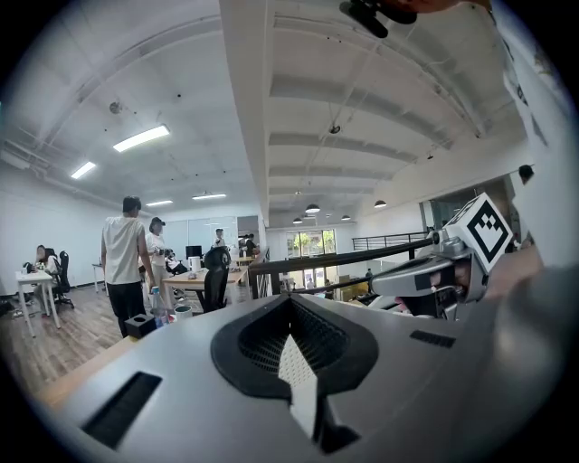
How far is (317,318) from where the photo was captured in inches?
2.80

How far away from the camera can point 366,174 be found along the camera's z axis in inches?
187.43

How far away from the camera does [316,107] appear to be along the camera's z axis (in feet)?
6.95

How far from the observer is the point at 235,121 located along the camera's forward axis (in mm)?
2257

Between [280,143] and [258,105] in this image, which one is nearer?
[258,105]

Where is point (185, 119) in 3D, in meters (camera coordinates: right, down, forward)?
(-1.968, -2.108, 1.851)

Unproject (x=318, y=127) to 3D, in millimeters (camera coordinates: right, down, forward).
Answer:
(715, -2343, 2690)

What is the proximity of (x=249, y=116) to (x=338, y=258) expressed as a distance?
130.3 cm

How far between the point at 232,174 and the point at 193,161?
136.2cm

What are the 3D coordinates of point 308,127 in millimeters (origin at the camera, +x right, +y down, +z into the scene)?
(482, -2320, 2685)

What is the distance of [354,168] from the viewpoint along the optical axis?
4.60 meters

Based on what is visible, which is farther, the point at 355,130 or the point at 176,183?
the point at 176,183

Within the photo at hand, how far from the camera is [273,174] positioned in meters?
4.30

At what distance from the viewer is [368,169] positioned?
462.4 cm

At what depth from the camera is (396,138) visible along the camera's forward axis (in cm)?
283.0

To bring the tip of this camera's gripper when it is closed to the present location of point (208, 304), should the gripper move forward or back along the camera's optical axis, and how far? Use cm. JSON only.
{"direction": "forward", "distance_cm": 66.9}

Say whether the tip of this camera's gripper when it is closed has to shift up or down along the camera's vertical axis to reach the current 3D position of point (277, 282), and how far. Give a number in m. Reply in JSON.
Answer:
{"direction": "down", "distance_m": 0.319}

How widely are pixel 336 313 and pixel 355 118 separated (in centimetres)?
370.4

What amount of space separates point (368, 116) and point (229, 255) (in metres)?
3.70

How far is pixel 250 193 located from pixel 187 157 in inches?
101.90

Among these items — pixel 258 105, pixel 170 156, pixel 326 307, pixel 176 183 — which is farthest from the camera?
pixel 176 183

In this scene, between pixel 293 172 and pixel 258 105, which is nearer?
pixel 258 105

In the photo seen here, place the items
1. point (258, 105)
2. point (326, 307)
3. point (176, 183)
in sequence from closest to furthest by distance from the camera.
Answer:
point (326, 307), point (258, 105), point (176, 183)

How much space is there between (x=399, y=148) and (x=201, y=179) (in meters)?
6.70

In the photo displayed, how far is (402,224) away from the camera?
4813 mm

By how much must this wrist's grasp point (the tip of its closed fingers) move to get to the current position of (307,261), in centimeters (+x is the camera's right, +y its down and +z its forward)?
(13.1, 18.6, 85.4)

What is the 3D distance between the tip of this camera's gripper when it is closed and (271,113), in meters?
3.18
